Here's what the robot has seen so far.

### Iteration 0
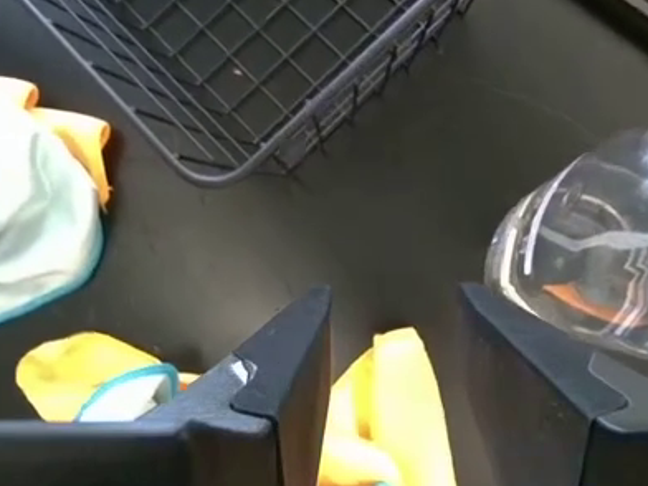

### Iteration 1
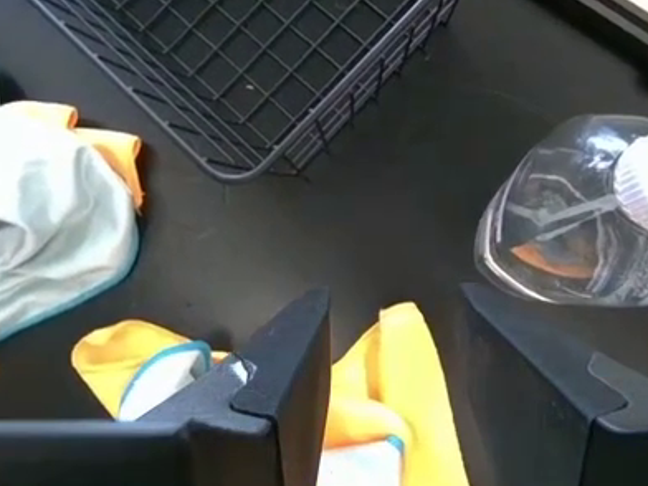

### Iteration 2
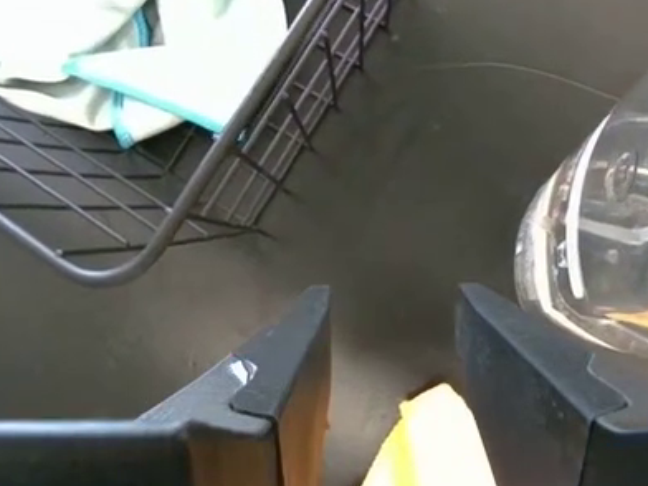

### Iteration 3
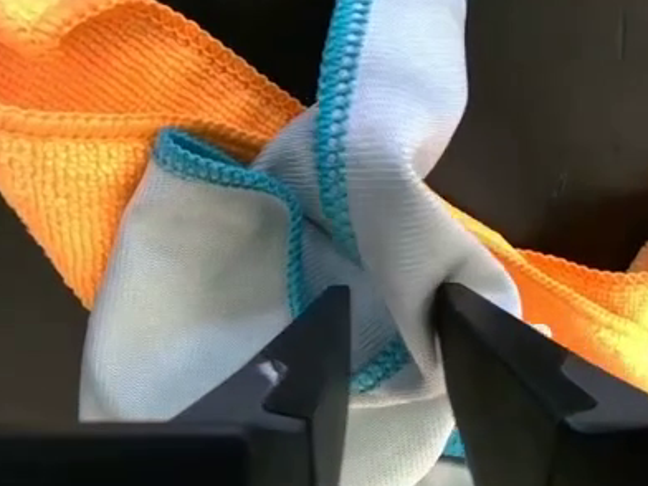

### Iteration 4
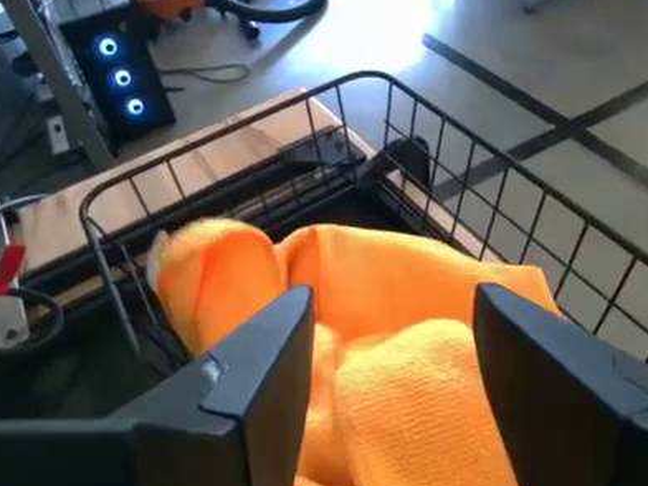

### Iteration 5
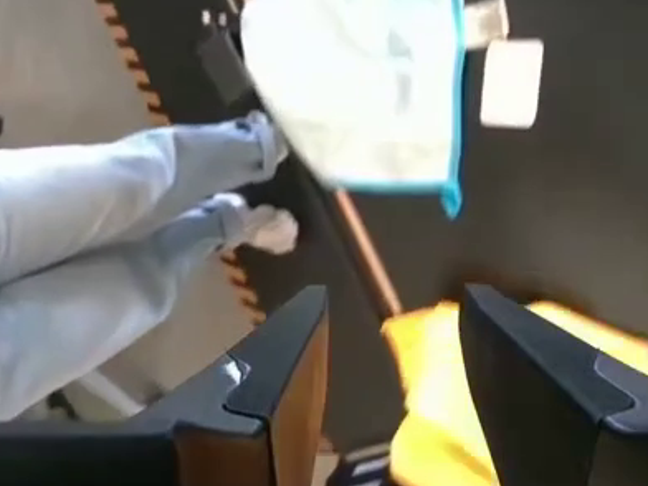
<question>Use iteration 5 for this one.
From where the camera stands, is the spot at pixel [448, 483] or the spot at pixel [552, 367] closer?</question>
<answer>spot at pixel [552, 367]</answer>
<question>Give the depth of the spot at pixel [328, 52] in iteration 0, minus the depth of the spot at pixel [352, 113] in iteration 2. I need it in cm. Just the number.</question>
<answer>6.7</answer>
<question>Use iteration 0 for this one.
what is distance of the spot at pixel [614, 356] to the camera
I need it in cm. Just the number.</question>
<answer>30.7</answer>
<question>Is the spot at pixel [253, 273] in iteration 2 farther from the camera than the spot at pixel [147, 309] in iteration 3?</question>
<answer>Yes.</answer>
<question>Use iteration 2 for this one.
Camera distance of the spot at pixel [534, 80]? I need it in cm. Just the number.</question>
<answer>26.3</answer>
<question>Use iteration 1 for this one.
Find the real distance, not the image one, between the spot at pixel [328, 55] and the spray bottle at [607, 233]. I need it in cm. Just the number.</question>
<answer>26.5</answer>
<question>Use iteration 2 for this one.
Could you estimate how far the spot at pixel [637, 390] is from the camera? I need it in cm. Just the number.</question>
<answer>6.4</answer>
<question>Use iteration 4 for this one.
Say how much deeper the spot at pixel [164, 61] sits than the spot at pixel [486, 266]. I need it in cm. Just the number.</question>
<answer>214.1</answer>
